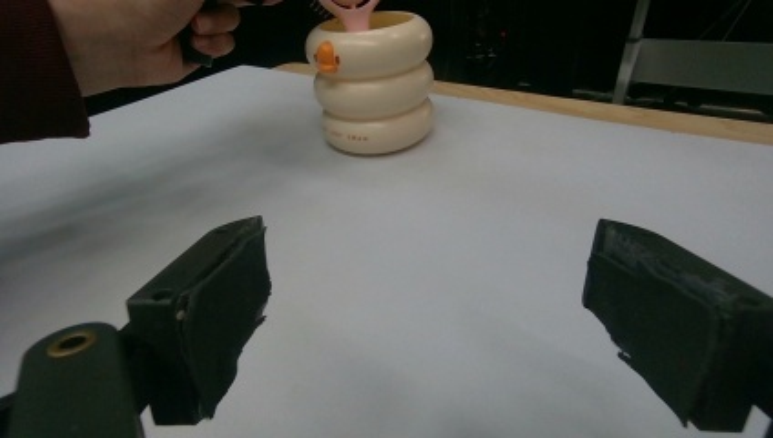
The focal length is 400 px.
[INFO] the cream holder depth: 299 mm
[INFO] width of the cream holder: 95 mm
